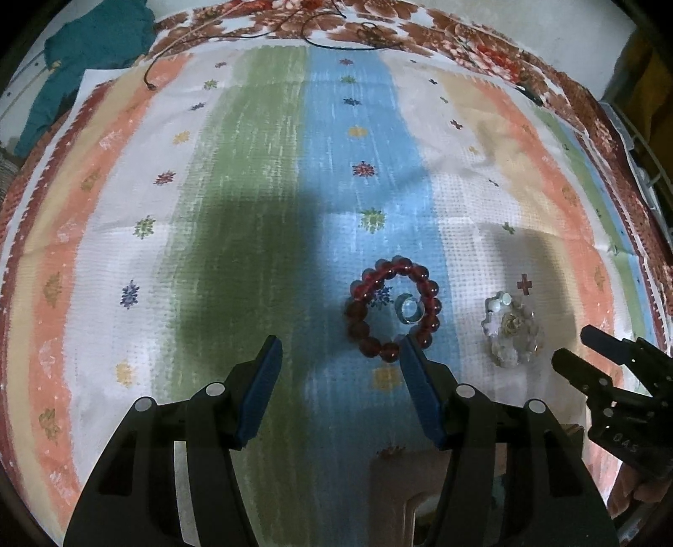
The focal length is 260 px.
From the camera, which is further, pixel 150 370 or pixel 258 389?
pixel 150 370

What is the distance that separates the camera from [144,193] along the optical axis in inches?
7.01

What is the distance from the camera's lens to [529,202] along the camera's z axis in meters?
0.233

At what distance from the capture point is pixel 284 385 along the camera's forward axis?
0.478 ft

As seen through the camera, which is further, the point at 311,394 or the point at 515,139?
the point at 515,139

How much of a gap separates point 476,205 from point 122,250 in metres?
0.318

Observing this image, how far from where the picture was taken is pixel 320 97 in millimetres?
251

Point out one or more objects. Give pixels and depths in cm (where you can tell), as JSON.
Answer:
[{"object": "small clear ring", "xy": [408, 312]}, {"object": "striped cloth", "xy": [261, 168], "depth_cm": 20.4}]

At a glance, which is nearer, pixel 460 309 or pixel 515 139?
pixel 460 309

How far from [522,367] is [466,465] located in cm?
17.6

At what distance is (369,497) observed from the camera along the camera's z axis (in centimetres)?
12.5

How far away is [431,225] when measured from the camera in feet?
0.666

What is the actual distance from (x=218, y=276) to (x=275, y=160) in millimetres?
116

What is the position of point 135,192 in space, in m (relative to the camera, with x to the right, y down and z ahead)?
(-0.195, -0.080, 0.177)

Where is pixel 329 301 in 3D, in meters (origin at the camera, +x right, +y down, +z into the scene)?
(-0.008, 0.016, 0.171)

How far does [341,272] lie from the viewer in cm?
17.9

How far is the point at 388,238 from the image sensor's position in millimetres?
194

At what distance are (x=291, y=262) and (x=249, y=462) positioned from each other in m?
0.137
